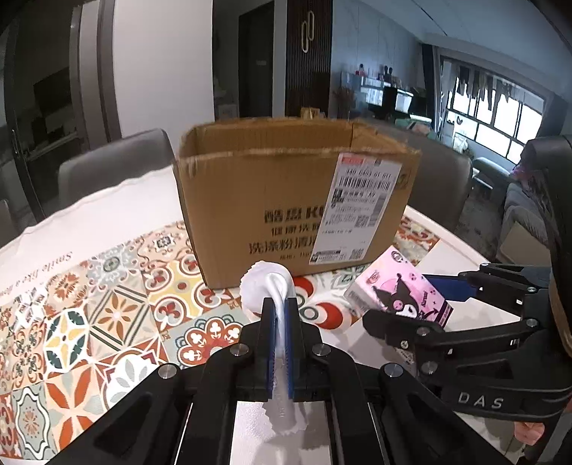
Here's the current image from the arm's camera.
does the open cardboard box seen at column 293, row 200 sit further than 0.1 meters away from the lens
Yes.

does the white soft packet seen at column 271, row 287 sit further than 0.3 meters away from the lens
No.

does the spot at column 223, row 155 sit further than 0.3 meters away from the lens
No.

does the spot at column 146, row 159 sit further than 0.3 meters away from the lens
Yes.

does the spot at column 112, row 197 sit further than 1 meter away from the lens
No.

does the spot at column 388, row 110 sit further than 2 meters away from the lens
Yes.

